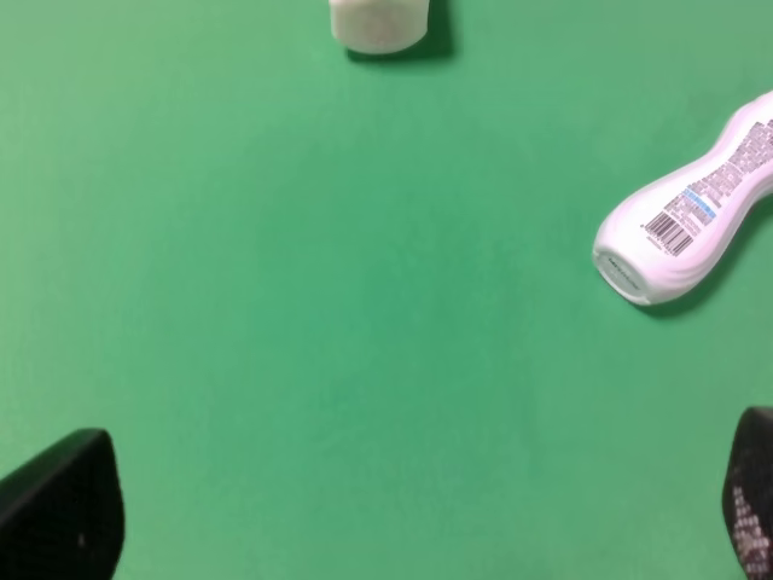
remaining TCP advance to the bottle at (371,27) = 28 cm.
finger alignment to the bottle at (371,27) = Left 1 cm / up 6 cm.
